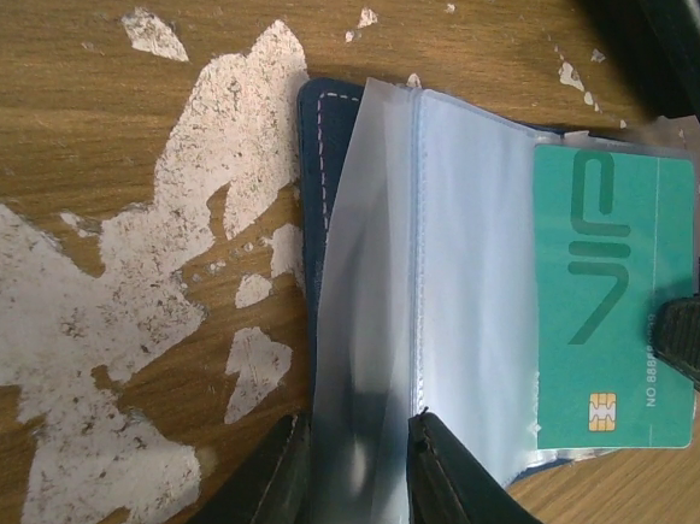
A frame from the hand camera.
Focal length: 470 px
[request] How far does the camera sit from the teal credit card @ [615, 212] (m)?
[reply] It's 0.133 m away.
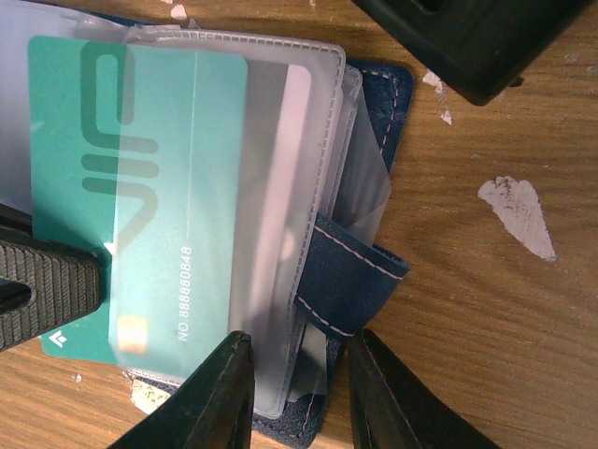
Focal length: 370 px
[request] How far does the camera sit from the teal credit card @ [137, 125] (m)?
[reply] It's 0.090 m away.
